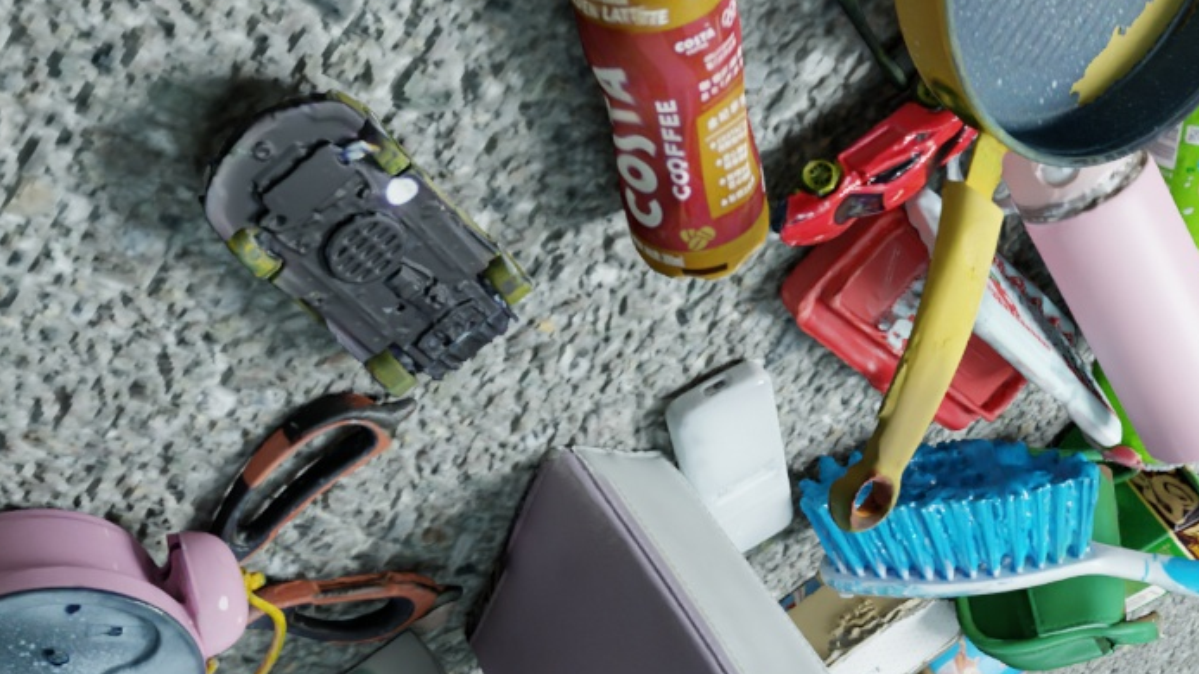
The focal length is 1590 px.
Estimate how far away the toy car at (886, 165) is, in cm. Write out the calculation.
Edges: (778, 235), (963, 120)
Actual span across the view ≈ 9.5 cm
Span in the image = √((963 - 778)² + (235 - 120)²) = 218 px
Distance = focal length × actual span / span in the image = 1590 × 9.5 / 218 = 69.3 cm
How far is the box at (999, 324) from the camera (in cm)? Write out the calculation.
Edges: (865, 220), (1106, 448)
Actual span across the view ≈ 16.5 cm
Span in the image = √((1106 - 865)² + (448 - 220)²) = 332 px
Distance = focal length × actual span / span in the image = 1590 × 16.5 / 332 = 79.0 cm
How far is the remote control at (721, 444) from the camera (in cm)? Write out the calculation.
Edges: (713, 372), (755, 548)
Actual span across the view ≈ 9.3 cm
Span in the image = √((755 - 713)² + (548 - 372)²) = 181 px
Distance = focal length × actual span / span in the image = 1590 × 9.3 / 181 = 81.7 cm
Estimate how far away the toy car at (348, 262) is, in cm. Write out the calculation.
Edges: (247, 125), (470, 359)
Actual span across the view ≈ 11.7 cm
Span in the image = √((470 - 247)² + (359 - 125)²) = 323 px
Distance = focal length × actual span / span in the image = 1590 × 11.7 / 323 = 57.6 cm
